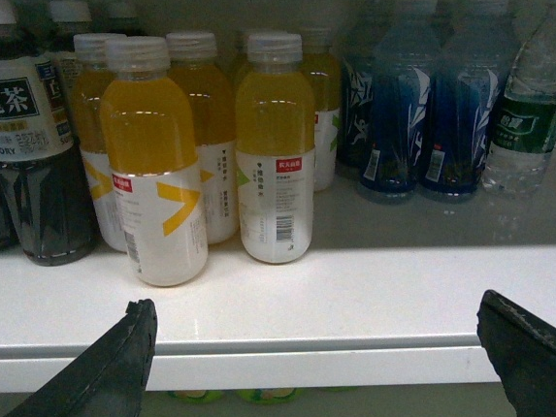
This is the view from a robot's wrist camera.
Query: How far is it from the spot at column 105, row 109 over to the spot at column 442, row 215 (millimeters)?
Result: Best guess: 356 millimeters.
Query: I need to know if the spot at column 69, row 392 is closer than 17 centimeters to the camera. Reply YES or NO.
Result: YES.
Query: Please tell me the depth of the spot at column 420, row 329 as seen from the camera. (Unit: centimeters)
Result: The spot at column 420, row 329 sits about 28.7 centimeters away.
